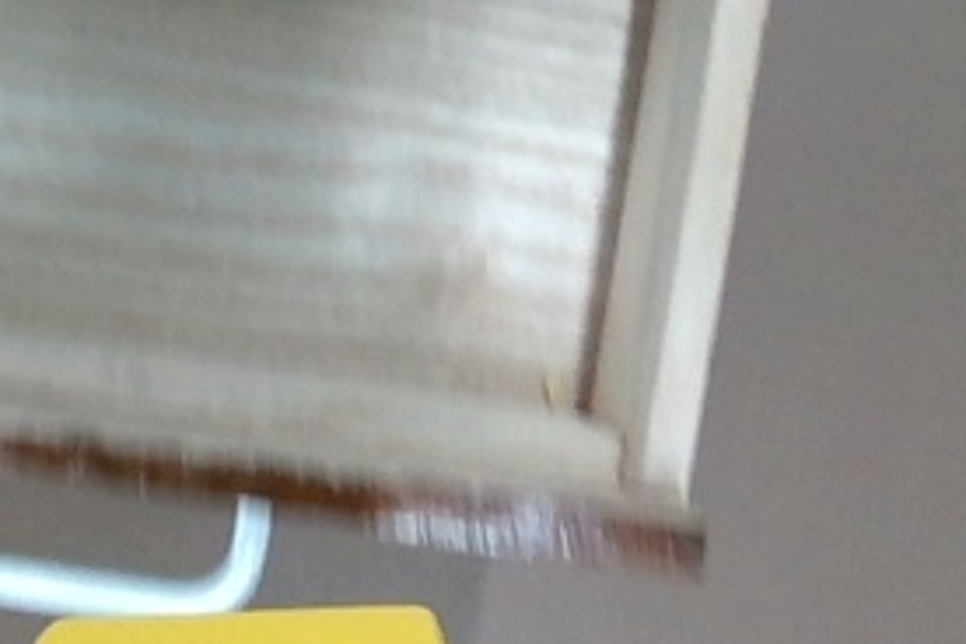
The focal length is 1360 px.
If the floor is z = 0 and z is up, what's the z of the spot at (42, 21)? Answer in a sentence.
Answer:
It's 12.5 centimetres up.
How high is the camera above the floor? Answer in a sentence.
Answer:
It's 42.6 centimetres up.
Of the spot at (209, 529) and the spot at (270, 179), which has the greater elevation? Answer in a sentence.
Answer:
It's the spot at (270, 179).
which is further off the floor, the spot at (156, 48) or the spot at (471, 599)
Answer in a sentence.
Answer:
It's the spot at (156, 48).
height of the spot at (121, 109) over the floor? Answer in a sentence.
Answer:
It's 12.4 centimetres up.
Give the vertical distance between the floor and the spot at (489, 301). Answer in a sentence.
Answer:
It's 12.2 centimetres up.
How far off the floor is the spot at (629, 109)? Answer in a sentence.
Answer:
Its height is 12.5 centimetres.
